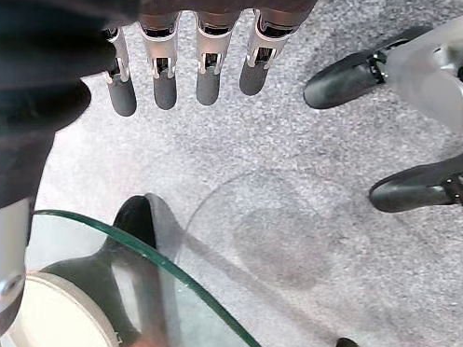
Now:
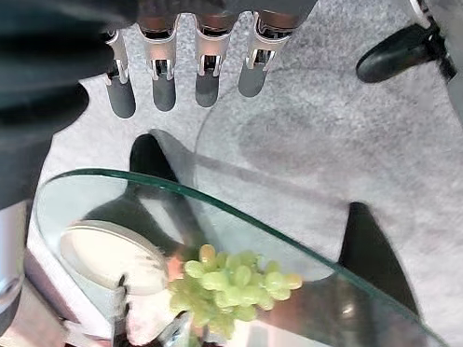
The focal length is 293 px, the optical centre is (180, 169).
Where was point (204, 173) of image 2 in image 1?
[188, 257]
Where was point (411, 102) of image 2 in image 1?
[421, 241]
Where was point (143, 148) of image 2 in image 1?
[133, 209]
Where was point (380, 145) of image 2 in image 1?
[383, 279]
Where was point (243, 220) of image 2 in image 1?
[232, 322]
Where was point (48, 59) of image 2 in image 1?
on the gripper
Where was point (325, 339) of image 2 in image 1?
out of view
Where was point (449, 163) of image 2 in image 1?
[453, 320]
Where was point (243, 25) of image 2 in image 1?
[267, 120]
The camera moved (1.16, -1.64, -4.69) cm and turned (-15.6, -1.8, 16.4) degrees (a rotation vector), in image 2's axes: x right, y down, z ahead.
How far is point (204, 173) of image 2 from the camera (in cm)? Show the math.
Match in image 1: (188, 257)
Lens distortion: small
Corrected for the turn = (188, 257) rotated by (15.6, 1.8, -16.4) degrees = (209, 169)
Parallax in x = 209 - 204 = 5 px, too small to triangulate
Depth by eye ≈ 90.2 cm
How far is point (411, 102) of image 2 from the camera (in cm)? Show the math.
Match in image 1: (421, 241)
Lens distortion: small
Corrected for the turn = (421, 241) rotated by (15.6, 1.8, -16.4) degrees = (437, 88)
Parallax in x = 437 - 411 = 26 px
Pixels from centre = 437 - 180 = 257 px
Depth = (focal length * move right - pixels from centre * move ahead) / parallax = (293 * 1.16 - 257 * (-4.69)) / 26 = (339.88 - (-1205.33)) / 26 = 1545.21 / 26 = 59.4 cm
